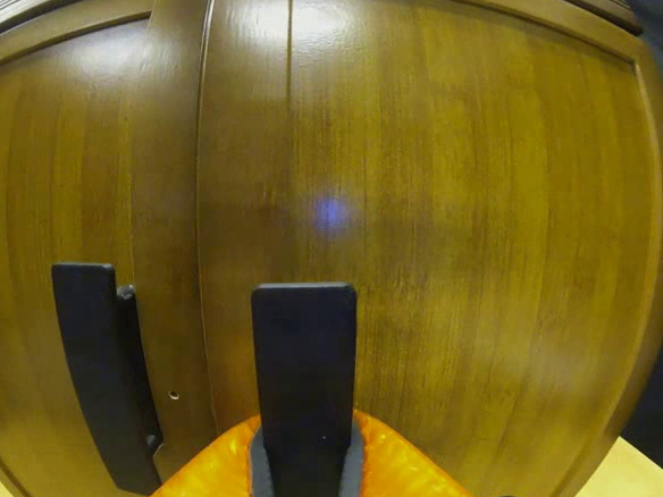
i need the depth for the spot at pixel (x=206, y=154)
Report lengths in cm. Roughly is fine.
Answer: 14 cm.
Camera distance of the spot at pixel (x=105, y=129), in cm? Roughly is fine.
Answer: 14 cm from the camera.
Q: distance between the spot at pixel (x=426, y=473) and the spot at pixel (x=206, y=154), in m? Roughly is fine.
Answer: Roughly 0.16 m in a straight line.
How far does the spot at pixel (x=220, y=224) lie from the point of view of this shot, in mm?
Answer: Estimated at 146 mm.
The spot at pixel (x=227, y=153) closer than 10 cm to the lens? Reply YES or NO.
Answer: NO
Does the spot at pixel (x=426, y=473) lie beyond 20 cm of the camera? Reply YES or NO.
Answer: NO
